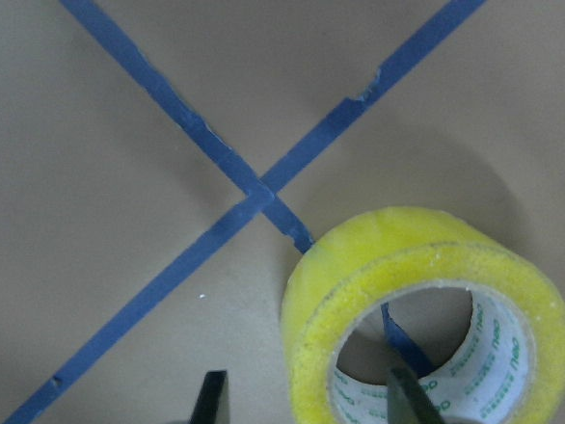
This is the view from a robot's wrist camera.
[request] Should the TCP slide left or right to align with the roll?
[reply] right
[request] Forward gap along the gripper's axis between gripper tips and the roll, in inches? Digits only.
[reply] 1.1
